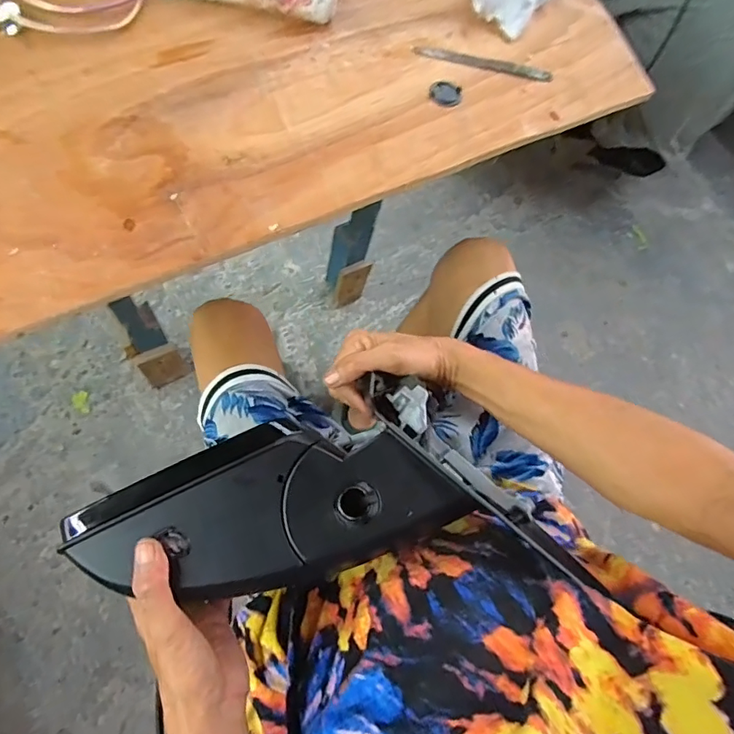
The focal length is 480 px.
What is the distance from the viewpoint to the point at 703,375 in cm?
134.6

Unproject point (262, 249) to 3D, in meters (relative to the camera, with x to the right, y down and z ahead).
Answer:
(-0.258, -0.288, 1.182)

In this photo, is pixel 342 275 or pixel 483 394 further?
pixel 342 275

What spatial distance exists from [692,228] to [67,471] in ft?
5.960

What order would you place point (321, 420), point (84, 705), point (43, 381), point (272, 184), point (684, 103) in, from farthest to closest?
point (684, 103), point (43, 381), point (84, 705), point (321, 420), point (272, 184)

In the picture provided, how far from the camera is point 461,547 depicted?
1.235 ft

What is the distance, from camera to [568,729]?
0.769 feet

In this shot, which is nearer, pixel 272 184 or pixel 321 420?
pixel 272 184

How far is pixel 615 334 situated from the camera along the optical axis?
132.3 cm

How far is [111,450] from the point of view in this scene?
99.8 centimetres

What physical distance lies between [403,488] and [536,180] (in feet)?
4.788

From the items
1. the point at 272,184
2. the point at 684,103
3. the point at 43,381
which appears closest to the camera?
the point at 272,184

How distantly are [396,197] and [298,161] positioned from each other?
100.3cm

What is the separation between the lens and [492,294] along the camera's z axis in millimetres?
561

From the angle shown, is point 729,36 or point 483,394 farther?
point 729,36

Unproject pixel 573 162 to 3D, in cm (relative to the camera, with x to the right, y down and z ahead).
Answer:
(65.0, -64.5, 152.3)

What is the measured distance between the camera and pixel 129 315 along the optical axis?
810 millimetres

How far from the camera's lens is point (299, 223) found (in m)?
0.395

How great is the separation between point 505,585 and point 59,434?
97.3cm

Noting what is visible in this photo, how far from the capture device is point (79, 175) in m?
0.374

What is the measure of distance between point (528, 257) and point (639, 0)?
1.930 ft

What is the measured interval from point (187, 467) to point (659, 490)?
13.57 inches

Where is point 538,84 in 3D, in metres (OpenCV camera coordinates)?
(0.176, -0.291, 0.496)
